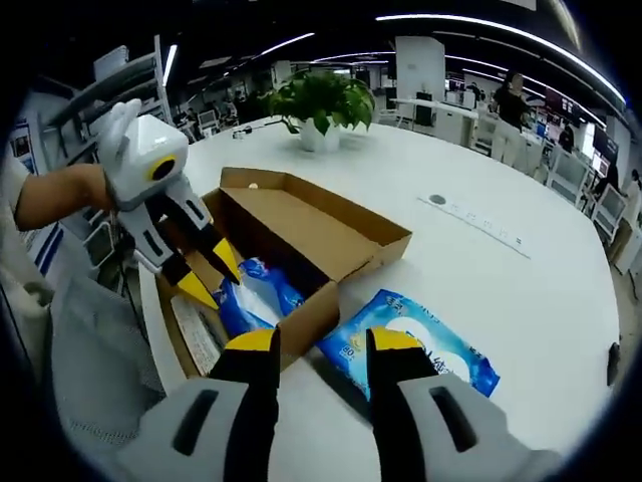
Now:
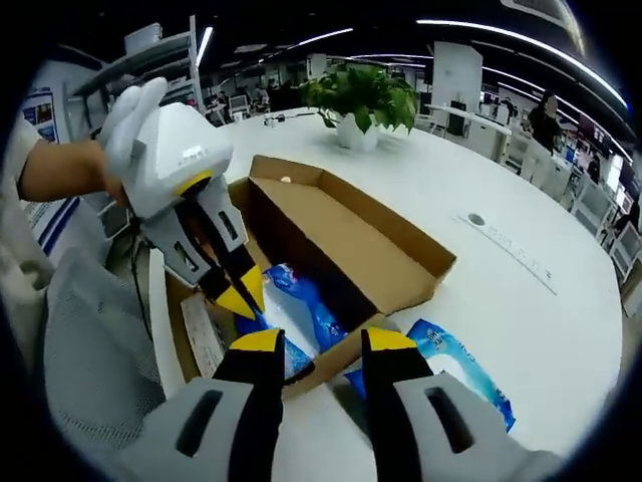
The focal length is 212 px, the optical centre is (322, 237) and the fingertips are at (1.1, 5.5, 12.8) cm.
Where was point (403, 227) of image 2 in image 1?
[361, 214]
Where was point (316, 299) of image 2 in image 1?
[283, 282]
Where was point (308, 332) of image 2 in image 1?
[278, 310]
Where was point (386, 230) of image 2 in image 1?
[345, 218]
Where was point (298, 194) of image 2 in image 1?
[264, 197]
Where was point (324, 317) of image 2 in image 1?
[291, 296]
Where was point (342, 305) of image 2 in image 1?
[303, 282]
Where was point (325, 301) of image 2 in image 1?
[292, 283]
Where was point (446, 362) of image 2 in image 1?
[410, 324]
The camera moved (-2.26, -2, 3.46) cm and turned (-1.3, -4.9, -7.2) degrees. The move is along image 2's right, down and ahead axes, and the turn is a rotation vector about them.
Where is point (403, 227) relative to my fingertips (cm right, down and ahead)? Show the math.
Same point in image 1: (361, 214)
Lens distortion: too large to triangulate
Estimated depth ~ 28.8 cm
Right of the camera ~ 11.7 cm
Down from the camera ~ -1.4 cm
From the fingertips = (right, down, depth) - fingertips = (11.7, -1.4, 28.8) - (1.1, 5.5, 12.8) = (10.6, -6.9, 16.0) cm
Is that point where the fingertips would close? no
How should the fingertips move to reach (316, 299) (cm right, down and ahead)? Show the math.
Same point in image 1: (283, 282)
Lens distortion: small
Corrected for the turn = (283, 282) rotated by (1.3, 4.9, 7.2) degrees = (297, 272)
Parallax in y = 272 - 299 = -27 px
Pixels from centre = 272 - 237 = 35 px
Depth = (focal length * move down - pixels from centre * move ahead) / parallax = (212 * (-2) - 35 * 3.46) / (-27) = (-424 - 121.1) / (-27) = -545.1 / (-27) = 20.2 cm
Right of the camera ~ -0.6 cm
Down from the camera ~ 6.1 cm
From the fingertips = (right, down, depth) - fingertips = (-0.6, 6.1, 20.2) - (1.1, 5.5, 12.8) = (-1.7, 0.6, 7.4) cm
Is that point where the fingertips would close? no
